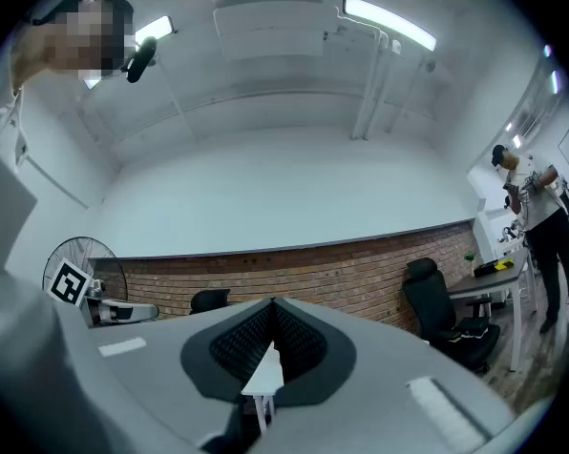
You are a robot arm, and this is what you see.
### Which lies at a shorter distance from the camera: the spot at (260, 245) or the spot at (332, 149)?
the spot at (260, 245)

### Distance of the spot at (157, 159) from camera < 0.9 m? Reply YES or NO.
NO

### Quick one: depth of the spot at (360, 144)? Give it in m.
about 1.58 m

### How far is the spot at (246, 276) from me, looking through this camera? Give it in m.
about 1.06 m

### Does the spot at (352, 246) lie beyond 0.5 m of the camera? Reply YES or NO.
YES

